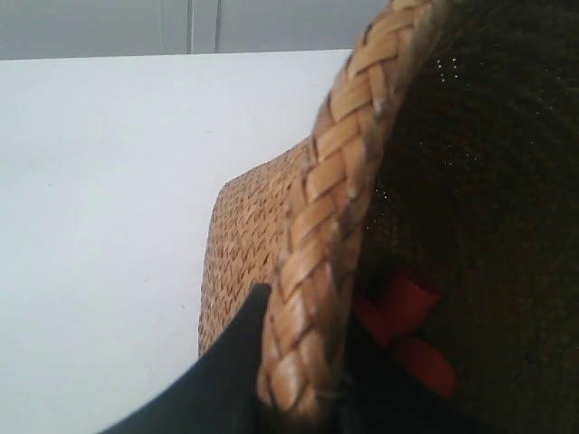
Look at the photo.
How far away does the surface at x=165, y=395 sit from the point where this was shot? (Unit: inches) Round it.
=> About 3in
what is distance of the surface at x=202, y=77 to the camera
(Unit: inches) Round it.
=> About 24in
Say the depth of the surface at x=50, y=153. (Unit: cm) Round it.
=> About 47cm
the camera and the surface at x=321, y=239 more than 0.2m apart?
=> No
